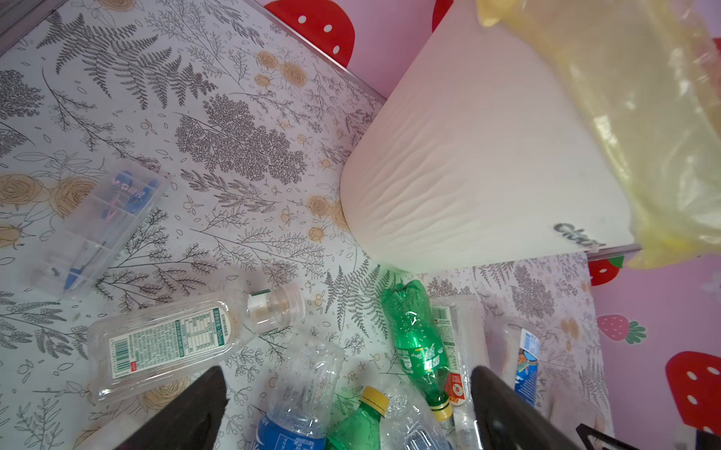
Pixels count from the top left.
If a left-to-right scan line sweeps across the photo, does it pass the gripper after or before the green yellow-capped bottle located at (404,300)?
Answer: before
In a left-right flipped copy of this image, is the gripper to the left or right of the green yellow-capped bottle located at (404,300)?
Answer: right
